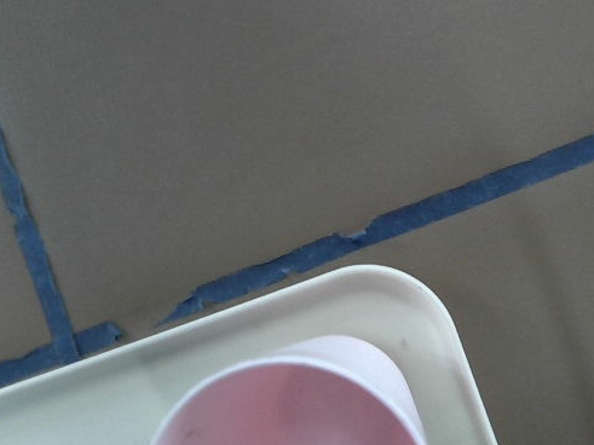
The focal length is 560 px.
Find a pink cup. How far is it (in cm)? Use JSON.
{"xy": [292, 427], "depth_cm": 21.7}
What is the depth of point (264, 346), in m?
0.22
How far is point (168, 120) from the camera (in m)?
0.23
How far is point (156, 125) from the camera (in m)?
0.23
